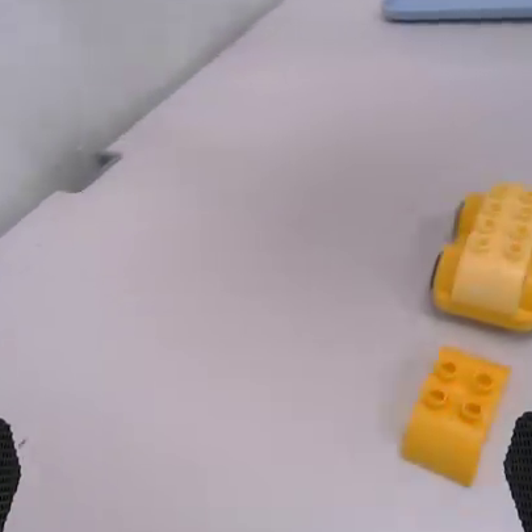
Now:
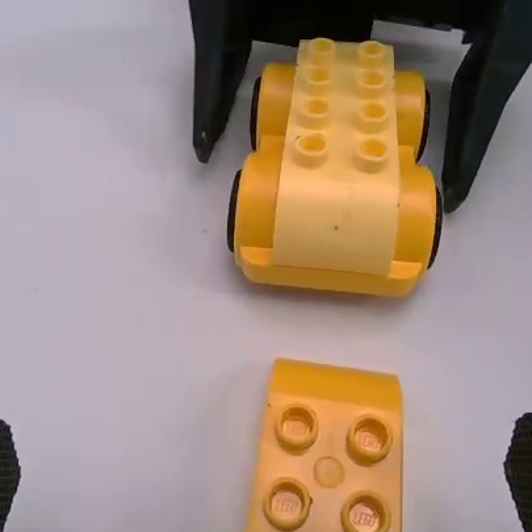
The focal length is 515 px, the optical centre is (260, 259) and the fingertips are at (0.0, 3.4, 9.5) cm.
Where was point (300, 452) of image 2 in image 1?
[447, 381]
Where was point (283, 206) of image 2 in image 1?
[459, 273]
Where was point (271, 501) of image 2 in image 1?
[428, 396]
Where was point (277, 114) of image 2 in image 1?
[468, 224]
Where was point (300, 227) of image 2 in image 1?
[467, 285]
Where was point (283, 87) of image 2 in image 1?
[475, 209]
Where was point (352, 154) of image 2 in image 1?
[504, 250]
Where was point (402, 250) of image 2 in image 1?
[524, 304]
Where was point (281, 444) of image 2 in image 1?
[438, 377]
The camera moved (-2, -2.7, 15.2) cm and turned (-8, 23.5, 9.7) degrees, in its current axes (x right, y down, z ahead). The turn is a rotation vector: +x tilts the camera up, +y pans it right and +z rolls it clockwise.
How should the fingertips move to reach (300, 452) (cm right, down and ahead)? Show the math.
Match in image 1: (447, 381)
Lens distortion: small
Corrected for the turn = (447, 381) rotated by (8, -23.5, -9.7) degrees = (238, 288)
Parallax in y = 288 - 452 = -164 px
Pixels from centre = 288 - 259 = 29 px
Depth = (focal length * move down - pixels from centre * move ahead) / parallax = (515 * (-2.7) - 29 * 15.2) / (-164) = (-1390.5 - 440.8) / (-164) = -1831.3 / (-164) = 11.2 cm
Right of the camera = (x - centre x) * depth / focal length = (300 - 260) * 11.2 / 515 = 0.9 cm
Down from the camera = (y - centre y) * depth / focal length = (452 - 259) * 11.2 / 515 = 4.2 cm
From the fingertips = (right, down, depth) - fingertips = (0.9, 4.2, 11.2) - (0.0, 3.4, 9.5) = (0.9, 0.8, 1.7) cm
Between the fingers? maybe
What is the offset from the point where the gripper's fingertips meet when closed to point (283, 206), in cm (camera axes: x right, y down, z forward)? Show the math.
Match in image 1: (459, 273)
Lens distortion: small
Corrected for the turn = (459, 273) rotated by (8, -23.5, -9.7) degrees = (234, 187)
Parallax in x = 234 - 283 = -49 px
Pixels from centre = 234 - 260 = -26 px
Depth = (focal length * move right - pixels from centre * move ahead) / parallax = (515 * (-2) - (-26) * 15.2) / (-49) = (-1030 - (-395.2)) / (-49) = -634.8 / (-49) = 13.0 cm
Right of the camera = (x - centre x) * depth / focal length = (283 - 260) * 13.0 / 515 = 0.6 cm
Down from the camera = (y - centre y) * depth / focal length = (206 - 259) * 13.0 / 515 = -1.3 cm
From the fingertips = (right, down, depth) - fingertips = (0.6, -1.3, 13.0) - (0.0, 3.4, 9.5) = (0.6, -4.7, 3.5) cm
Between the fingers? no
